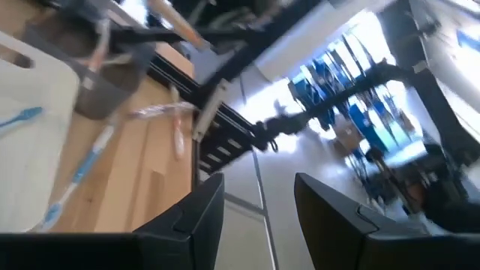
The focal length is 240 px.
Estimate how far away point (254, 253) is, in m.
1.790
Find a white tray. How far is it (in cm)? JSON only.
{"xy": [40, 85], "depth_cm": 27.9}
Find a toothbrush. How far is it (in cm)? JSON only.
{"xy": [54, 212], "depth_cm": 25.6}
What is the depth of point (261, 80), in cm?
443.6
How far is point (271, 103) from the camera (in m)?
4.182
